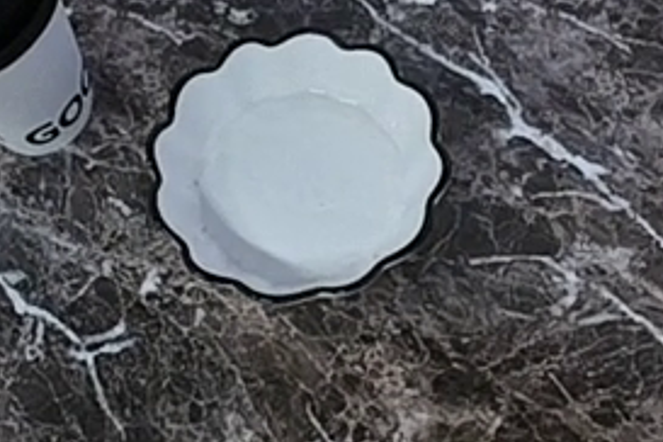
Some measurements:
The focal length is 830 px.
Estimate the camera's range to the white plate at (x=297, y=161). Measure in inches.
16.6 in
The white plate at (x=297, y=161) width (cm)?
13.3 cm
